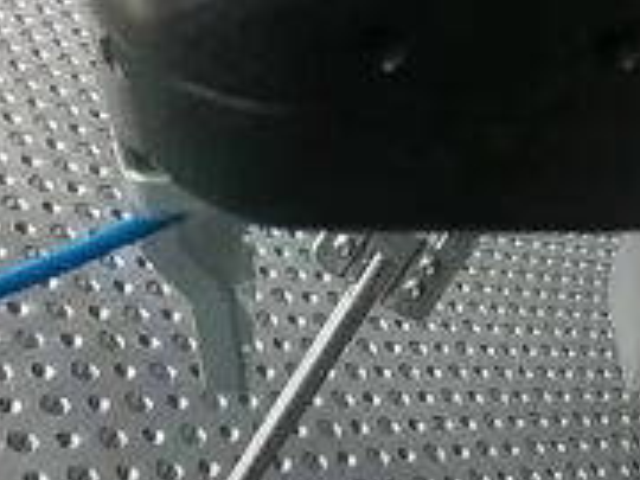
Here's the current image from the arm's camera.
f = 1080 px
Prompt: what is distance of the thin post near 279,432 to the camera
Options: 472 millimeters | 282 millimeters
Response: 282 millimeters

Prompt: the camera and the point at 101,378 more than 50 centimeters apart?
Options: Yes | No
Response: No

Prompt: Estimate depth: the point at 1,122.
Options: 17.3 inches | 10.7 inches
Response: 17.3 inches

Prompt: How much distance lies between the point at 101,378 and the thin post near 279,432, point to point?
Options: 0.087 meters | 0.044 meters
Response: 0.087 meters

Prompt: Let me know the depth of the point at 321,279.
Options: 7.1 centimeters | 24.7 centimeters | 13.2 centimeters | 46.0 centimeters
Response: 46.0 centimeters

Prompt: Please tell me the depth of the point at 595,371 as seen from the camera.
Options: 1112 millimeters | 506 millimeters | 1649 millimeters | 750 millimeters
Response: 506 millimeters

